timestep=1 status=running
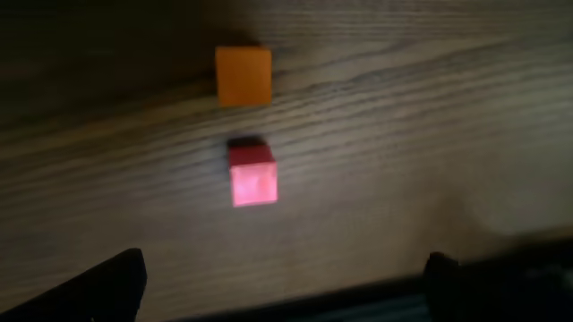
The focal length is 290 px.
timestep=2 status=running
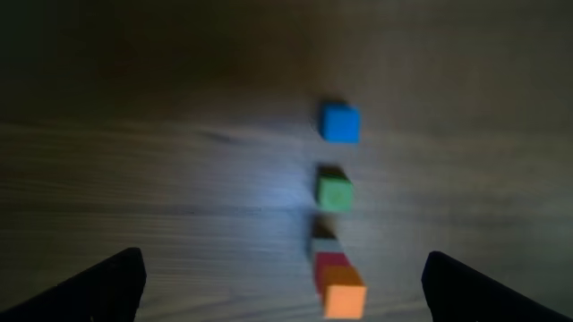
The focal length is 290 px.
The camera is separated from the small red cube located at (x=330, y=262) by 228 millimetres.
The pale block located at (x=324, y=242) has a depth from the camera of 267 millimetres.
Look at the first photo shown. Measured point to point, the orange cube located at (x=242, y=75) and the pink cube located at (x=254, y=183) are 58 millimetres apart.
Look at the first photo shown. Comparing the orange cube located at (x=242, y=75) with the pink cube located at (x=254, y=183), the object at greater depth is the pink cube.
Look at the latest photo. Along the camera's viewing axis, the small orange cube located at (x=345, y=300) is 200 millimetres out.
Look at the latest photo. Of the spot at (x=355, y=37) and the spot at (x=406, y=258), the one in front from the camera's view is the spot at (x=355, y=37).
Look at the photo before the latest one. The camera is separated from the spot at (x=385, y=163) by 207 millimetres.
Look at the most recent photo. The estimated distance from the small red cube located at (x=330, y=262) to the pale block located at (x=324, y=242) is 39 millimetres.
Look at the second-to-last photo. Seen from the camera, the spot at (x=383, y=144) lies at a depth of 199 millimetres.
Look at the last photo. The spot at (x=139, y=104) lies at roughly 244 millimetres from the camera.
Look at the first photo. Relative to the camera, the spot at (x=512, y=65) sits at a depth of 194 millimetres.
